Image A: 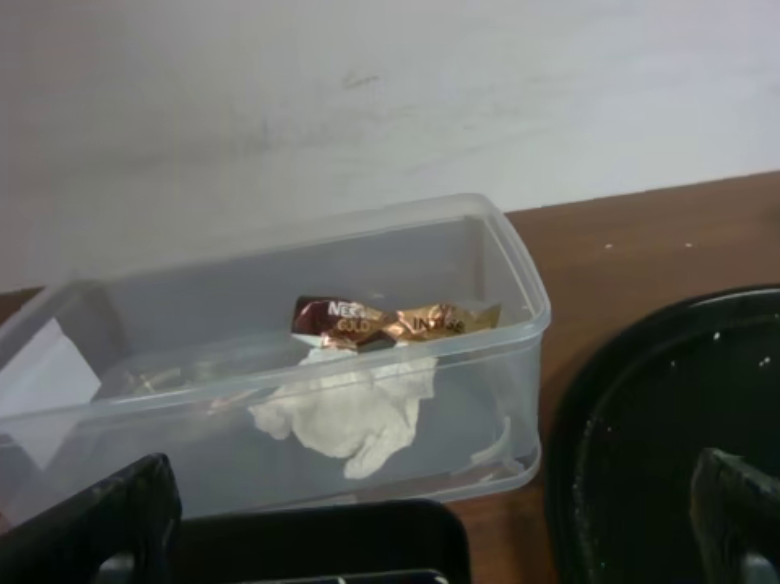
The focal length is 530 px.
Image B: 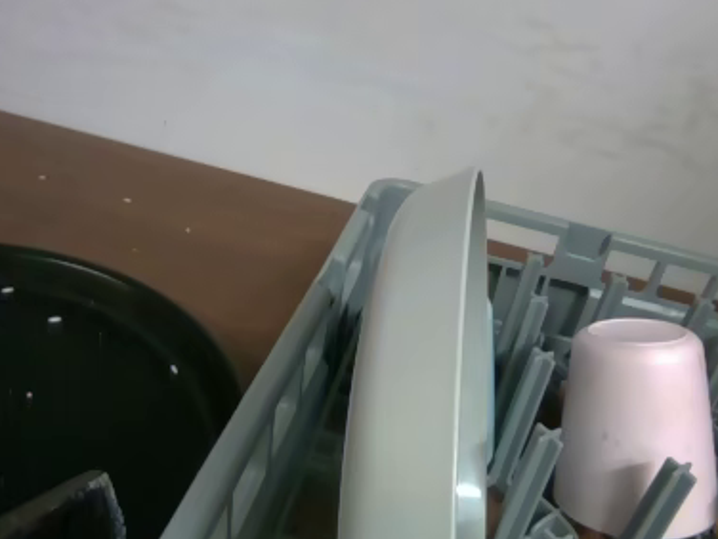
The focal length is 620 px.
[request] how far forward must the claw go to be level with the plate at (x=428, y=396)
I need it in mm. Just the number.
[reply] 15
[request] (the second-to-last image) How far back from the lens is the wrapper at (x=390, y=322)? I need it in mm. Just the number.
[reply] 397
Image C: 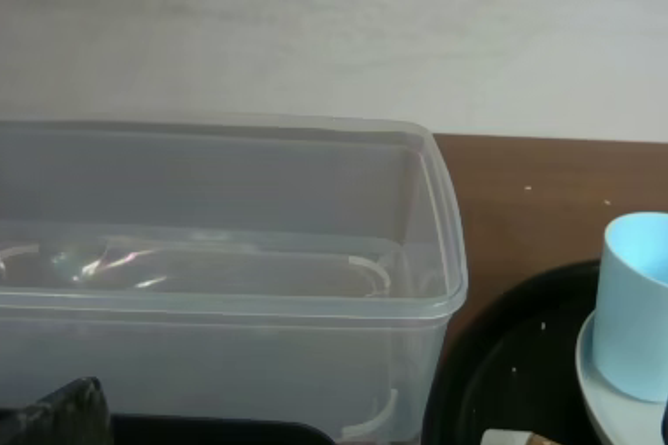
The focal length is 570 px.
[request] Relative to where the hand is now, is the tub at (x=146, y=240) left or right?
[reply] left
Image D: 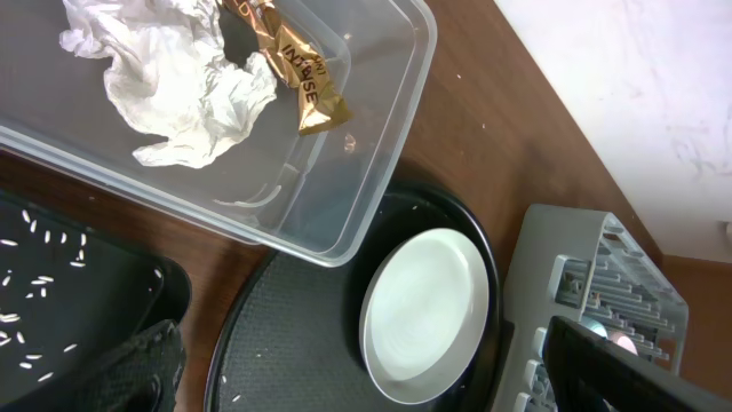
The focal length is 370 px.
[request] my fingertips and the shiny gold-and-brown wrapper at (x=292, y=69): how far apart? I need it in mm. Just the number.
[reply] 235
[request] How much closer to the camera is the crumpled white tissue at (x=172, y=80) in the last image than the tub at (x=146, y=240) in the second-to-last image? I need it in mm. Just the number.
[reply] 193
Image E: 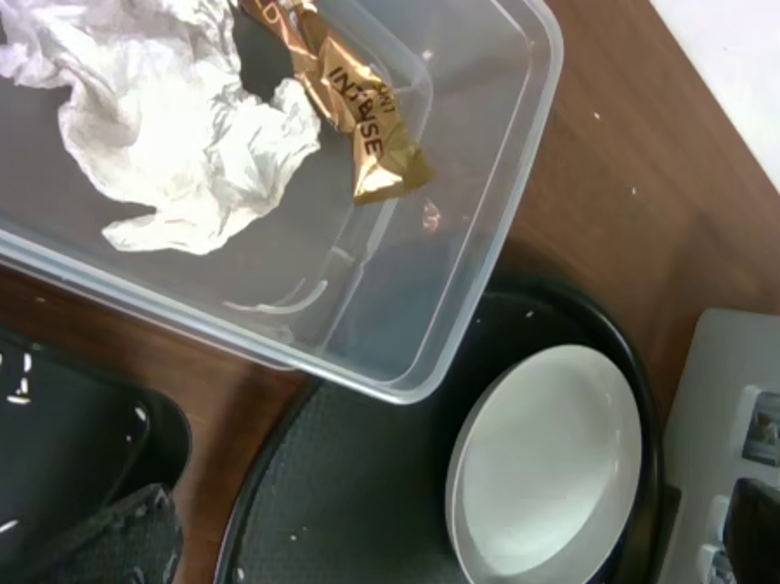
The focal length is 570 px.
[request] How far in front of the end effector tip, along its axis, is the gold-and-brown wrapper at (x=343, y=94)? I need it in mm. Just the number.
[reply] 225
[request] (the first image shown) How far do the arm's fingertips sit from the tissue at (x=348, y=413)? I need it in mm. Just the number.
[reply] 174
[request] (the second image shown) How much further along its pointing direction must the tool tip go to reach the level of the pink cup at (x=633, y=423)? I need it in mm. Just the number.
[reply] 147
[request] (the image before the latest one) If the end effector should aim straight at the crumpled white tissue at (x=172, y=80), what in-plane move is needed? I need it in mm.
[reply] left by 119, up by 42
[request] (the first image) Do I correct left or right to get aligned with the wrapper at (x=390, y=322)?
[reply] left
